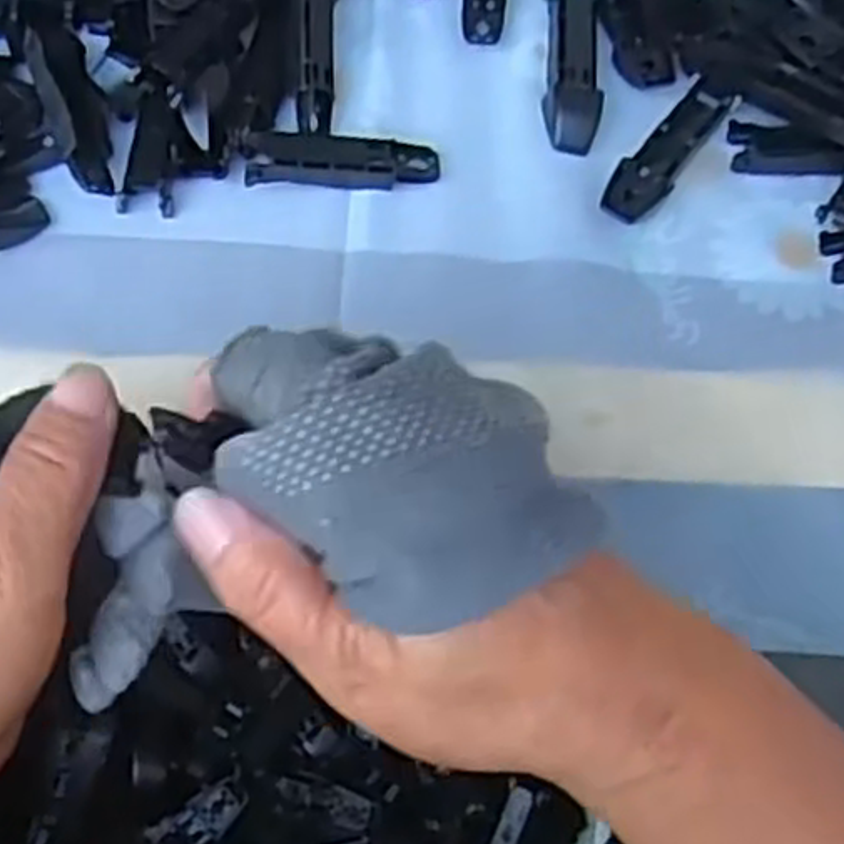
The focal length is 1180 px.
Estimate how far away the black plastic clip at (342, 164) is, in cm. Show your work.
Opposite edges: (245, 157), (440, 166)
True size ~ 6.6 cm
Size in pixels = sqrt((440 - 245)**2 + (166 - 157)**2) = 195 px
Distance = focal length * true size / size in pixels = 1180 * 6.6 / 195 = 39.9 cm
